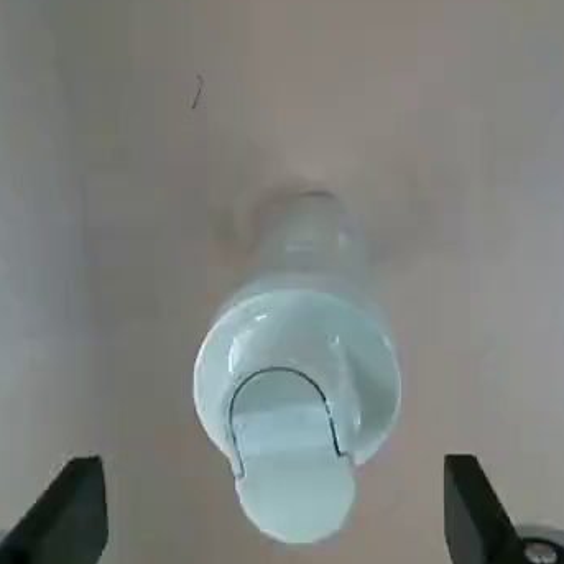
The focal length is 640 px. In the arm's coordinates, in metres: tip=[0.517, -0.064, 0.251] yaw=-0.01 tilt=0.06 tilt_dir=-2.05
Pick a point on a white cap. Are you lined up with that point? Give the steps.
White cap: pixel (295, 413)
Spot straight below the gripper: (279, 465)
Gap right in the image ≈ 0.004 m
Gap up in the image ≈ 0.015 m
Image right, in the arm's axes = (cos(yaw), sin(yaw)) = (cos(-0.01), sin(-0.01)) = (1.000, -0.010)
Image up, in the arm's axes = (-sin(yaw), cos(yaw)) = (0.010, 1.000)
Move = gap right × image right + gap up × image up = 0.004 × (1.000, -0.010) + 0.015 × (0.010, 1.000) = (0.004, 0.015) m
Goal = tip + move = (0.517, -0.064) + (0.004, 0.015) = (0.521, -0.049) m
Length of the move = √(0.004² + 0.015²) = 0.016 m
Lined up (within 0.02 m)? 0.016 < 0.02, so yes
